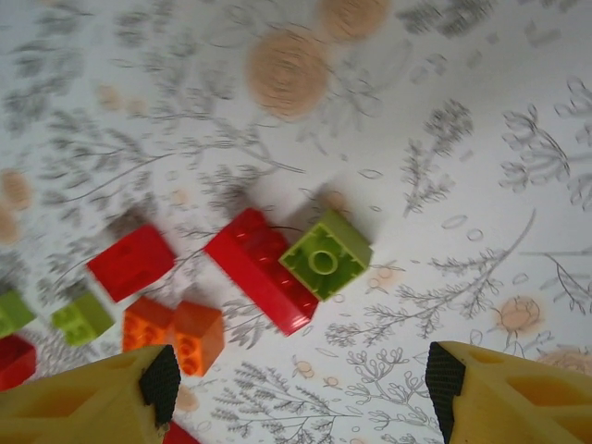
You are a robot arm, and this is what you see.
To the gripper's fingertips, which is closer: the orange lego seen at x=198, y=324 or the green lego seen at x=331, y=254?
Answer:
The green lego.
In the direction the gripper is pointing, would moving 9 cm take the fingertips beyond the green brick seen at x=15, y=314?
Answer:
Nope.
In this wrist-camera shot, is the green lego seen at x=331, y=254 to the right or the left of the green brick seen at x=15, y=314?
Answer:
Right.
